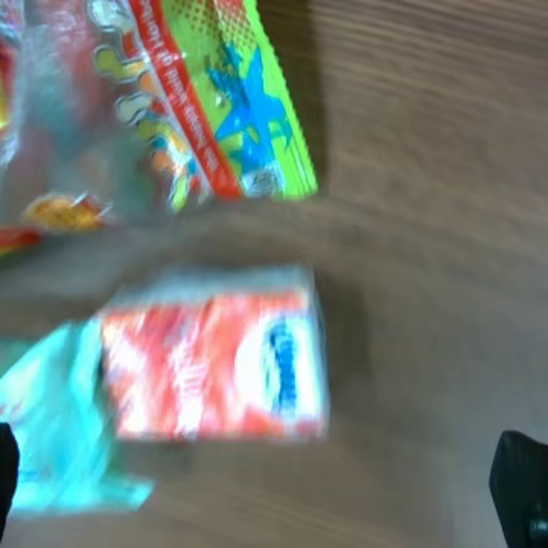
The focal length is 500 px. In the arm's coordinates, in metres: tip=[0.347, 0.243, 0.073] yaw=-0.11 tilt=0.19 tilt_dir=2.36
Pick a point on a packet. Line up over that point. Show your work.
Packet: pixel (213, 335)
Going straight down, the gripper lands at: (283, 331)
Error right in the image ≈ -0.021 m
Error up in the image ≈ -0.002 m
Image right, in the arm's axes = (cos(yaw), sin(yaw)) = (cos(-0.11), sin(-0.11)) = (0.994, -0.110)
Image up, in the arm's axes = (-sin(yaw), cos(yaw)) = (0.110, 0.994)
Move = error right * image right + error up * image up = -0.021 * (0.994, -0.110) + (-0.002) * (0.110, 0.994) = (-0.021, 0.000) m
Target = tip + move = (0.347, 0.243) + (-0.021, 0.000) = (0.326, 0.243) m
Length of the move = sqrt((-0.021)^2 + 0.000^2) = 0.021 m
Already lined up (within 0.02 m)? 0.021 >= 0.02, so no
